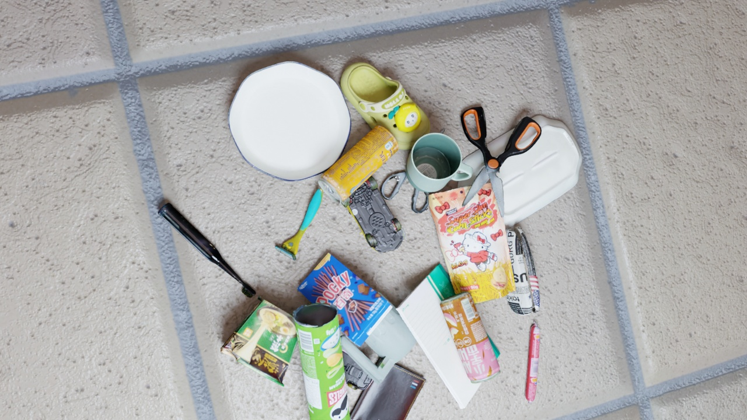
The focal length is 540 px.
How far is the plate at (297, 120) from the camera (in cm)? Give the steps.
Edge pixels: (228, 120), (350, 120)
Actual size ≈ 21.2 cm
Apparent size = 350 - 228 = 122 px
Distance = focal length · actual size / apparent size = 540 · 21.2 / 122 = 93.8 cm
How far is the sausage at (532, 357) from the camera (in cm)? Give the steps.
Edge pixels: (535, 322), (529, 402)
Actual size ≈ 15.1 cm
Apparent size = √((535 - 529)² + (402 - 322)²) = 80 px
Distance = focal length · actual size / apparent size = 540 · 15.1 / 80 = 101.9 cm
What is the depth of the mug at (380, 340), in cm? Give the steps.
Edge pixels: (346, 378), (414, 337)
Actual size ≈ 13.6 cm
Apparent size = √((414 - 346)² + (378 - 337)²) = 79 px
Distance = focal length · actual size / apparent size = 540 · 13.6 / 79 = 93.0 cm
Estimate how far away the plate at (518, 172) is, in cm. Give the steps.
Edge pixels: (459, 187), (562, 123)
Actual size ≈ 23.0 cm
Apparent size = √((562 - 459)² + (187 - 123)²) = 121 px
Distance = focal length · actual size / apparent size = 540 · 23.0 / 121 = 102.6 cm
